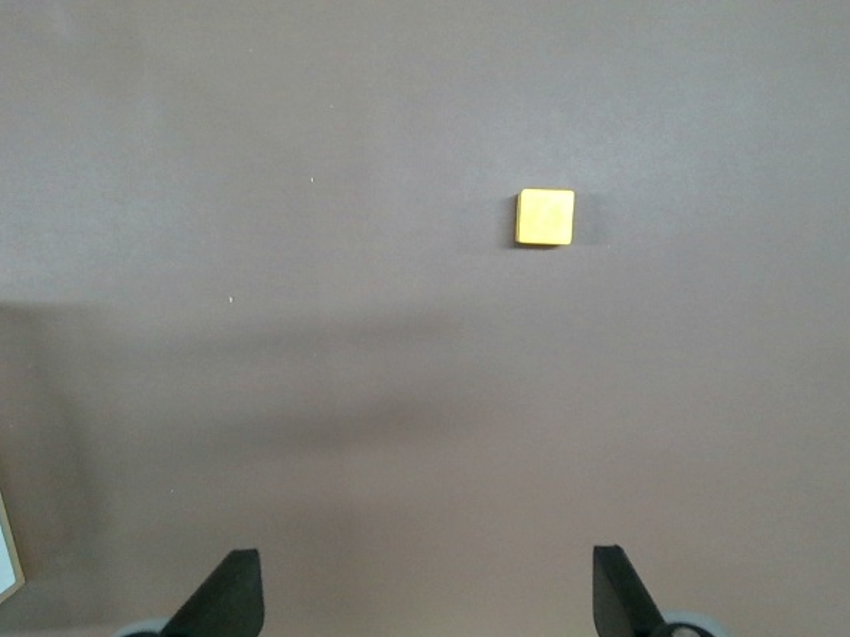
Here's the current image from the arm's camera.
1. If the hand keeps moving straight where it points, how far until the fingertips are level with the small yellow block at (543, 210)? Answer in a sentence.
Looking down the gripper's axis, the fingertips are behind the small yellow block at (543, 210) by 0.396 m.
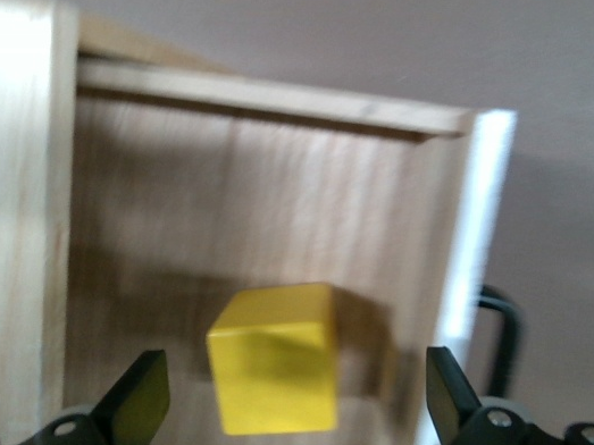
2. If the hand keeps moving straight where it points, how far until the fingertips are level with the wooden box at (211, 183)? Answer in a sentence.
Looking down the gripper's axis, the fingertips are behind the wooden box at (211, 183) by 0.053 m.
